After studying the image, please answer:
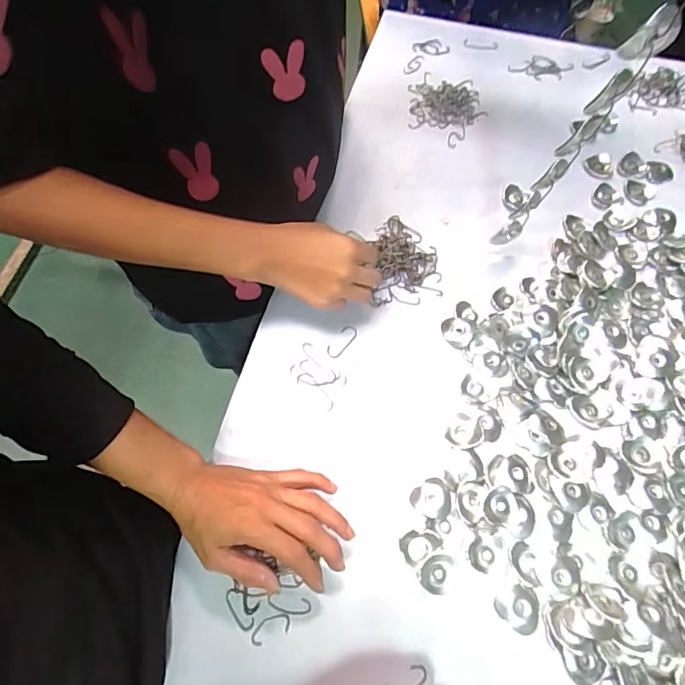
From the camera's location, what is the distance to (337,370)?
48.4cm

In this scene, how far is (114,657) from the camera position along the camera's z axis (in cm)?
31.3

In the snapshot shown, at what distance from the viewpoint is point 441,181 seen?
60.1 cm

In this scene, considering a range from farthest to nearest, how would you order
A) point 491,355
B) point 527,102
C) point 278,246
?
point 527,102 → point 491,355 → point 278,246

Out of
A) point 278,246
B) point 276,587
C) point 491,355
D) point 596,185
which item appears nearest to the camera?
point 276,587

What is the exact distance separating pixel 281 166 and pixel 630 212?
42.8 cm

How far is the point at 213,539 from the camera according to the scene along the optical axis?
0.369 metres

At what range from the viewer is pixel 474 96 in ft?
2.242

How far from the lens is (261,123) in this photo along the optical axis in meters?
0.462

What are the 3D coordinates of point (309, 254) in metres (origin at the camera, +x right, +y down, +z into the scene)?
(-0.029, -0.076, 0.411)

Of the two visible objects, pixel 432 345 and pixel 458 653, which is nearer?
pixel 458 653

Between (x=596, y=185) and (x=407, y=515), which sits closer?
(x=407, y=515)

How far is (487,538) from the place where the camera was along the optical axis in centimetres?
41.1

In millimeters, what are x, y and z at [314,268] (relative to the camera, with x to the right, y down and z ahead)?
(-25, -65, 416)

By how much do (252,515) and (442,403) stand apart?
0.678ft

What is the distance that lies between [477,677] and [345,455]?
20.2 cm

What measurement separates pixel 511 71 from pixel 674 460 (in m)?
0.586

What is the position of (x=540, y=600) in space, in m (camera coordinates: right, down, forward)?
(0.165, 0.214, 0.394)

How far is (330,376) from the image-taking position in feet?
1.580

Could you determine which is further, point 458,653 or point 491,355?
point 491,355

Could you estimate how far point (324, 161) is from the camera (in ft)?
1.689

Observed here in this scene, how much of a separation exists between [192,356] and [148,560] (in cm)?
107.1

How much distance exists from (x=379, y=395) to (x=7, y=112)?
35.9 centimetres
